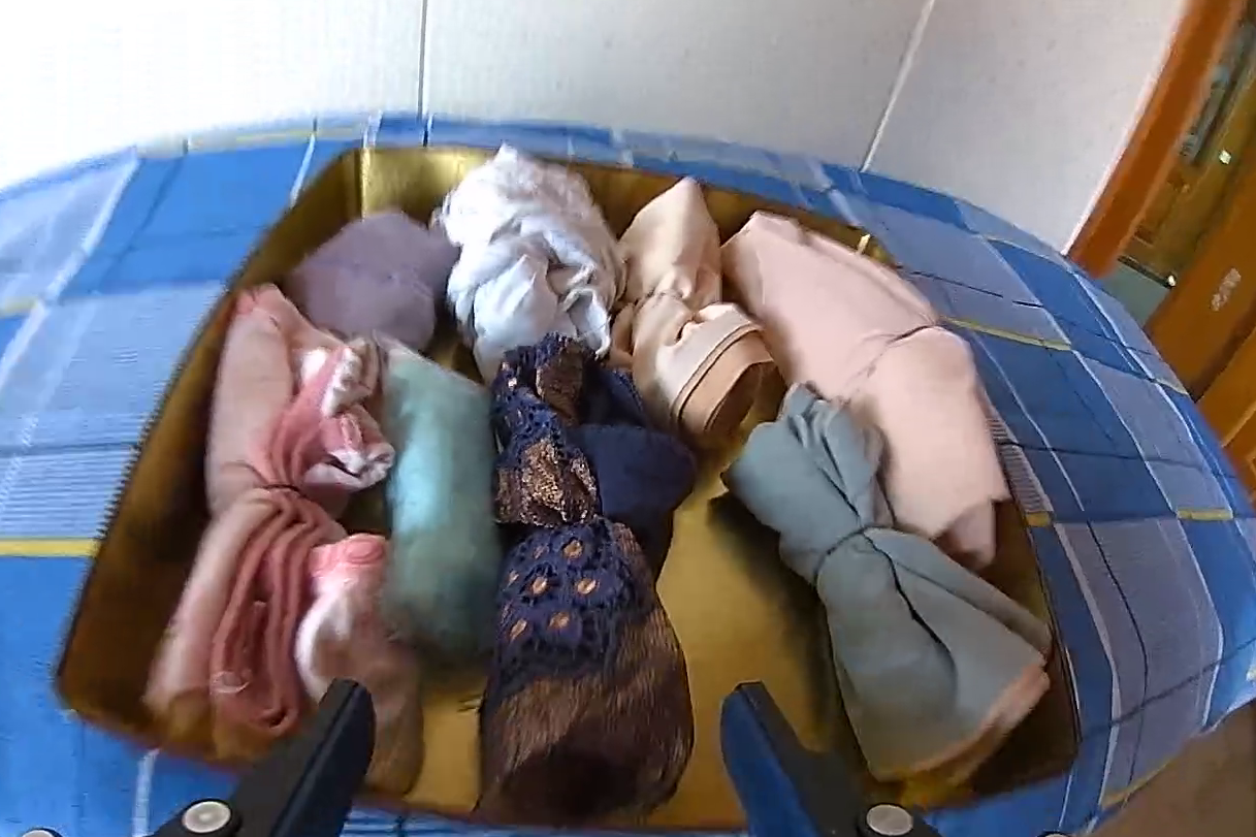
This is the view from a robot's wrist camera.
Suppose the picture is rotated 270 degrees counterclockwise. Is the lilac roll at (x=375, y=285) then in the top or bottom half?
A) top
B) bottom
A)
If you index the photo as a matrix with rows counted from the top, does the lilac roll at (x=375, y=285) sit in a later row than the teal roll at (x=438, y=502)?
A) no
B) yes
A)
